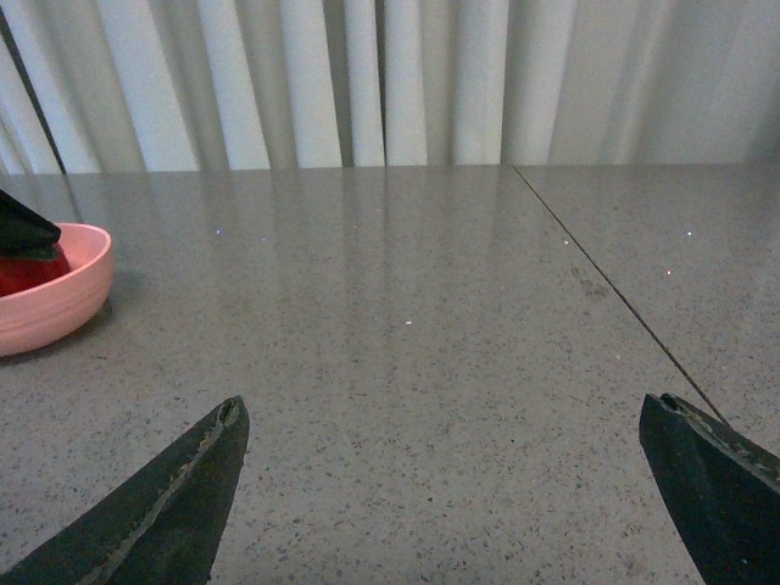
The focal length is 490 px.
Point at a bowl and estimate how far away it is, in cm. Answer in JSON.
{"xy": [46, 311], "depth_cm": 29.8}
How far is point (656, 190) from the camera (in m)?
0.62
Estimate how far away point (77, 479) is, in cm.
23.7
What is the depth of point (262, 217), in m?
0.55
